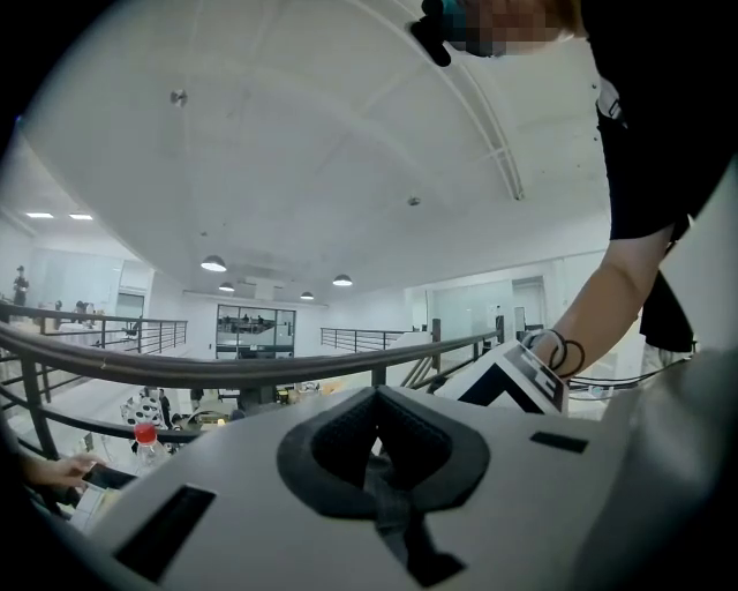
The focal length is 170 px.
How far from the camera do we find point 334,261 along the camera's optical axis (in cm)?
570.7

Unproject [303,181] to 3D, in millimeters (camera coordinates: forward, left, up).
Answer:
(2628, 1181, 2049)

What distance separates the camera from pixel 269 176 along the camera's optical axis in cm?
237.7

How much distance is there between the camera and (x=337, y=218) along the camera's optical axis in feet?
12.251

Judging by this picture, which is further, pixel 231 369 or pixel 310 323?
pixel 310 323

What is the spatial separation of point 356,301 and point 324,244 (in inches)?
87.00

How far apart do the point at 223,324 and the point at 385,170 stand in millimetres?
7395

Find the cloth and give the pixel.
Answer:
(386,507)

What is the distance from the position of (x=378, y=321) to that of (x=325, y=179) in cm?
395.6

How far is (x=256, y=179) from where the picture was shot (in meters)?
2.376

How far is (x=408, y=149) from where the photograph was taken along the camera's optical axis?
2.035m

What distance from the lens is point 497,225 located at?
9.040 ft

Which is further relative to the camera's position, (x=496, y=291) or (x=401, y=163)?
(x=496, y=291)

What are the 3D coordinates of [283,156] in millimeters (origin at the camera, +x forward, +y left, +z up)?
(2050, 1335, 2156)

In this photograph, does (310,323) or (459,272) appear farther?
(310,323)

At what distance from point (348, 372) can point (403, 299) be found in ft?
13.752

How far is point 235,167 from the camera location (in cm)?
201.3

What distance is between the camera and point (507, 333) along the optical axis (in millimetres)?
3868
